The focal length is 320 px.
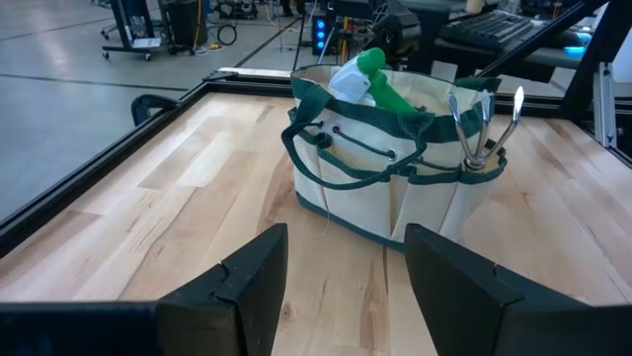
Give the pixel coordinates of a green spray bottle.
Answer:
(380, 84)

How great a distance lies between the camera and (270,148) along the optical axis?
490mm

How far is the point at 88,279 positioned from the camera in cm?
28.8

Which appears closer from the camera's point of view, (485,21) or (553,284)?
(553,284)

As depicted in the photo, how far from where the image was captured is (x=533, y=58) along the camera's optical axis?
77.9 centimetres

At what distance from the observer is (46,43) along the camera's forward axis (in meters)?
4.220

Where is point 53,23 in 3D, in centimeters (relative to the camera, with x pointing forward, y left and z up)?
(464.0, 388.4, 230.4)

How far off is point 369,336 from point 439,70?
0.925 metres

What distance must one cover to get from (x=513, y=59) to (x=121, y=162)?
676mm

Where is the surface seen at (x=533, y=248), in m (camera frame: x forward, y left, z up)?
(0.334, -0.226, -0.072)

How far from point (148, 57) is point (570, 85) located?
4206 mm

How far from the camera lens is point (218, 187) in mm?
408

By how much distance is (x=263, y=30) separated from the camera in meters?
5.089

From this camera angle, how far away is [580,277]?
0.996 feet

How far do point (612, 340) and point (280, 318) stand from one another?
25.2cm

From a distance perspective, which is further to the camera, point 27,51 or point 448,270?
point 27,51

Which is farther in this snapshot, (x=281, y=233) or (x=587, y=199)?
(x=587, y=199)

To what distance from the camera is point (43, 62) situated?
3.600m
